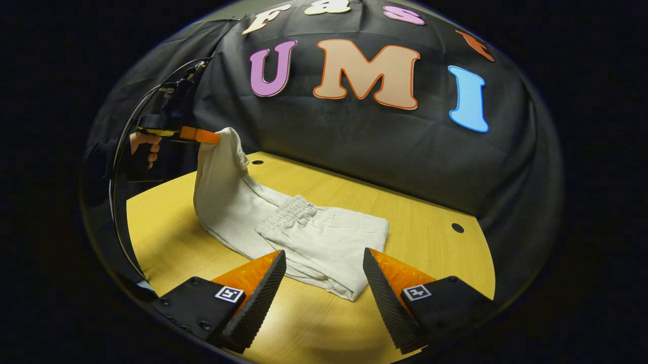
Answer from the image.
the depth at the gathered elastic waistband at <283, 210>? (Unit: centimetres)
33.9
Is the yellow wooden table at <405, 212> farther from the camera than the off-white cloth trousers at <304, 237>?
Yes
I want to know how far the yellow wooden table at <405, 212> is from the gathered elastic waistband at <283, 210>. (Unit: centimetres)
36.9
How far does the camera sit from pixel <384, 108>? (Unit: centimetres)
43.7
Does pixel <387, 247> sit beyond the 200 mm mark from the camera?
Yes
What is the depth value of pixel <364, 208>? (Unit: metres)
0.470
